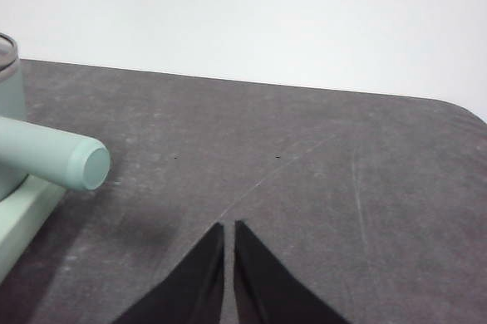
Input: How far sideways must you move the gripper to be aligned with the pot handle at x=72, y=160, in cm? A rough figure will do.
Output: Roughly 8cm to the left for the pot handle at x=72, y=160.
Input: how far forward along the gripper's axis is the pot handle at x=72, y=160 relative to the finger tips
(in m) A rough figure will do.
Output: 0.08m in the pointing direction.
